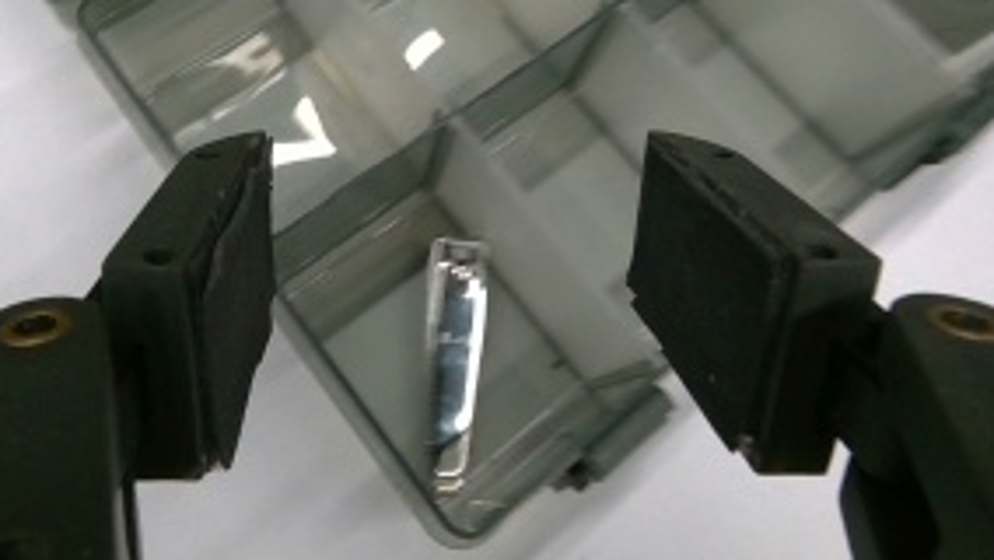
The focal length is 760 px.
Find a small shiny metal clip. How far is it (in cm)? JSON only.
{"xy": [453, 358], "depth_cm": 17.2}
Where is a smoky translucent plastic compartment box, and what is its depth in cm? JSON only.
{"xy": [579, 36], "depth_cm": 16.6}
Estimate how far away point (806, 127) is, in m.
0.205
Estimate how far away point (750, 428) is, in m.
0.082
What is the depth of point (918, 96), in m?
0.173
